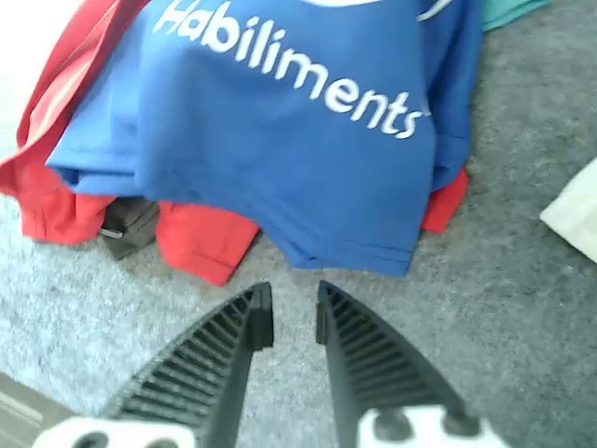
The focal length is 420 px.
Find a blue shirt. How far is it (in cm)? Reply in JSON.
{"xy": [280, 139], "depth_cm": 19.6}
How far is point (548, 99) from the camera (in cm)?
25.0
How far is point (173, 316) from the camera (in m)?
0.295
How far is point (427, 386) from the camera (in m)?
0.087
